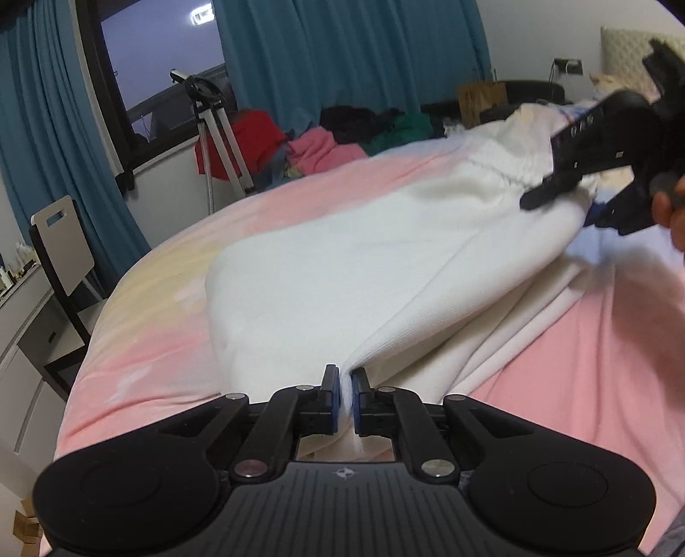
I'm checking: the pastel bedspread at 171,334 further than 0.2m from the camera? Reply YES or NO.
YES.

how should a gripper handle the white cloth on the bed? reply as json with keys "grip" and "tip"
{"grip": "pinch a single edge or fold of the fabric", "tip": "lift slowly and avoid catching the bed cover underneath"}

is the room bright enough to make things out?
yes, it's lit well enough to see the bed and the things around it clearly.

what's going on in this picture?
a black gripper in the foreground is pinching a white piece of fabric on a bed with a pastel cover, while another black gripper by a hand holds the fabric on the right.

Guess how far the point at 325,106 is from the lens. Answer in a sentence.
The distance between the camera and the point at 325,106 comes out to 1.59m.

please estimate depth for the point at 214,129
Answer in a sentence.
The picture puts the point at 214,129 at a depth of 1.06m.

